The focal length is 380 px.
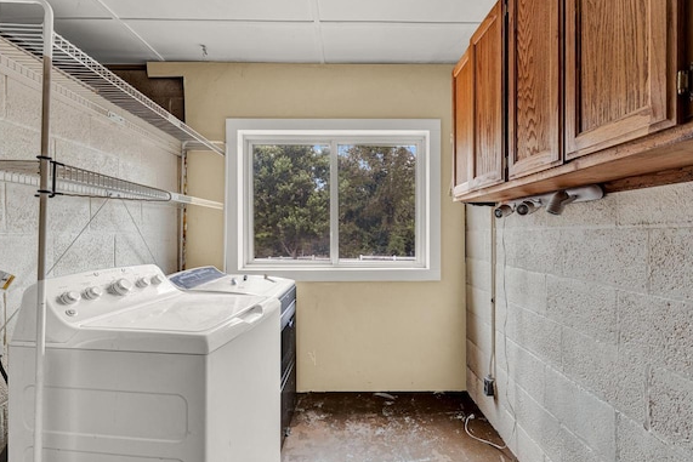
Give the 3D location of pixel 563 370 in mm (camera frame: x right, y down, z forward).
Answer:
(886, 568, 1531)

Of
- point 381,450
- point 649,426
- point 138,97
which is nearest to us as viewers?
point 649,426

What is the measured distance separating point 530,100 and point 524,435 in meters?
1.60

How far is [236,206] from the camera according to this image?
2.69 meters

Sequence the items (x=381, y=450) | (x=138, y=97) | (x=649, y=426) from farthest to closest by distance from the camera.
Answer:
(x=381, y=450) → (x=138, y=97) → (x=649, y=426)

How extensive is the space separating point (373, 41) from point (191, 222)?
171 centimetres

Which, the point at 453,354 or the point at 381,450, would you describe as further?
the point at 453,354

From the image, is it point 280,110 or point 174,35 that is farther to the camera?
point 280,110

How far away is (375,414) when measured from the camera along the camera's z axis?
2421 mm

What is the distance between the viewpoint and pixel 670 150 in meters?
0.78

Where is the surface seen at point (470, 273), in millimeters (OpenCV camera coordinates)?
(862, 295, 2626)

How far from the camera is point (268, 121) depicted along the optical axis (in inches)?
105

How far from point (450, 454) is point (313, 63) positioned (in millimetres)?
2571

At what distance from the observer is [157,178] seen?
241cm

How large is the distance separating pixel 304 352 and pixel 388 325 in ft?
2.06

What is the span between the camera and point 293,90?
268 centimetres

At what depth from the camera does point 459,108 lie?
1.98m

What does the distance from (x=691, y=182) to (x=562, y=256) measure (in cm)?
62

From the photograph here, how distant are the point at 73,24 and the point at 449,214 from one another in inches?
99.6

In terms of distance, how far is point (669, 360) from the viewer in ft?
3.35

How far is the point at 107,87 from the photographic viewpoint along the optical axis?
1754mm

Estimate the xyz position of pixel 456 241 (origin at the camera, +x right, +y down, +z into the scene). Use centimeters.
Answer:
(79, 8, 270)

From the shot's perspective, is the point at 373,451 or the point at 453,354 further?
the point at 453,354
